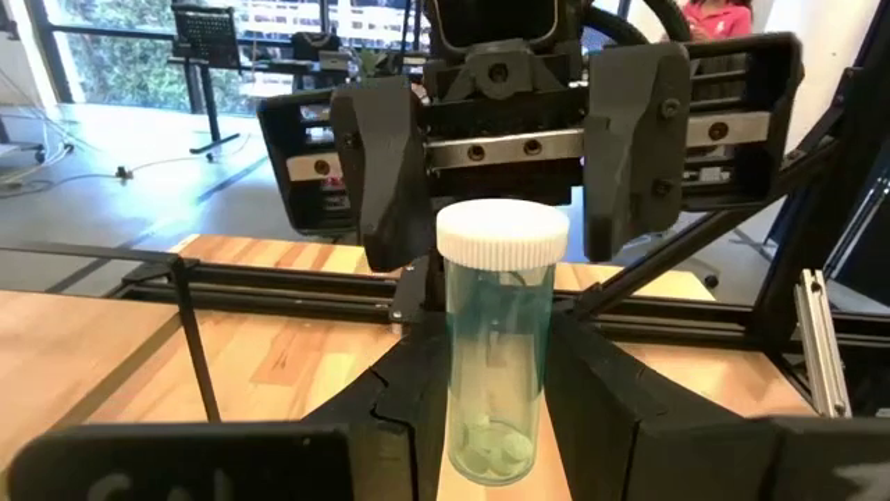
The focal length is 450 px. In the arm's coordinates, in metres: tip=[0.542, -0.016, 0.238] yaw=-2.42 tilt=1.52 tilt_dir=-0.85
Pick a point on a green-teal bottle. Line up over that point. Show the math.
Green-teal bottle: pixel (497, 361)
Spot straight below the gripper: (491, 333)
Offset right in the picture ≈ -0.001 m
Offset up in the picture ≈ -0.018 m
Picture right, in the arm's axes = (cos(yaw), sin(yaw)) = (cos(-2.42), sin(-2.42)) = (-0.751, -0.661)
Picture up, in the arm's axes = (-sin(yaw), cos(yaw)) = (0.661, -0.751)
Move = offset right * picture right + offset up * picture up = -0.001 * (-0.751, -0.661) + (-0.018) * (0.661, -0.751) = (-0.011, 0.014) m
New position = tip + move = (0.542, -0.016) + (-0.011, 0.014) = (0.531, -0.002) m
Distance to move = sqrt((-0.011)^2 + 0.014^2) = 0.018 m
Lined up already (within 0.02 m)? 0.018 < 0.02, so yes
